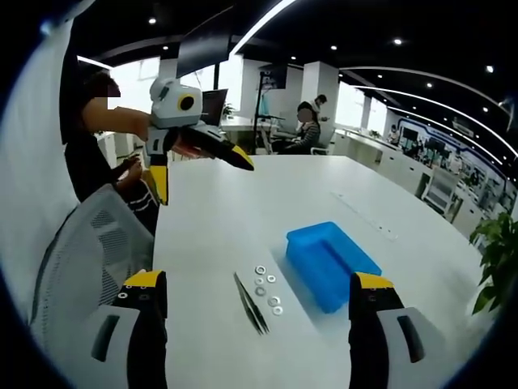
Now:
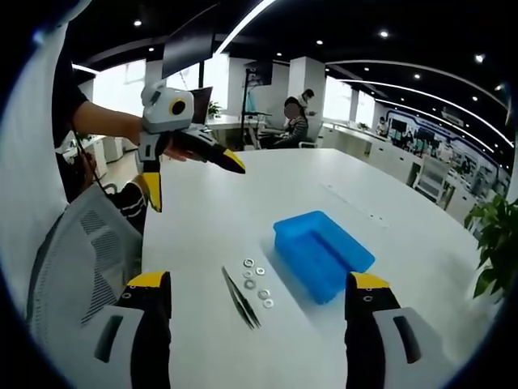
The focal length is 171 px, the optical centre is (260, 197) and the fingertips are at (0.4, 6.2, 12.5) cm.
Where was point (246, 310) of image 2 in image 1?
[256, 316]
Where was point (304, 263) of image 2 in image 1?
[315, 274]
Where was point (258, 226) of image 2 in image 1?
[270, 233]
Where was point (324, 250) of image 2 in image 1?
[333, 260]
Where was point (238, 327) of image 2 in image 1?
[247, 333]
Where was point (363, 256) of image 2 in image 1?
[371, 268]
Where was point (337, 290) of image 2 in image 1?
[344, 300]
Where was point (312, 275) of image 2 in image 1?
[320, 285]
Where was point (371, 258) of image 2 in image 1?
[377, 270]
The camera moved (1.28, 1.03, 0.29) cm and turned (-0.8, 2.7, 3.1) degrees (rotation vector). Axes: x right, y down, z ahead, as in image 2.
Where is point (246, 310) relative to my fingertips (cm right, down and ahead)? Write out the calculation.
Same point in image 1: (256, 316)
Lens distortion: too large to triangulate
Estimated depth ≈ 20.9 cm
Right of the camera ≈ -1.9 cm
Down from the camera ≈ 16.3 cm
From the fingertips = (right, down, depth) - fingertips = (-1.9, 16.3, 20.9) - (0.4, 6.2, 12.5) = (-2.3, 10.1, 8.4) cm
If I closed now, would that point be between the fingertips? no
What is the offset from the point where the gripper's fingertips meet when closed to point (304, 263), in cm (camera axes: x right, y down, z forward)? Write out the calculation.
Same point in image 1: (315, 274)
Lens distortion: too large to triangulate
Estimated depth ≈ 24.2 cm
Right of the camera ≈ 6.8 cm
Down from the camera ≈ 10.1 cm
From the fingertips = (right, down, depth) - fingertips = (6.8, 10.1, 24.2) - (0.4, 6.2, 12.5) = (6.4, 3.9, 11.7) cm
If I closed now, would that point be between the fingertips? no
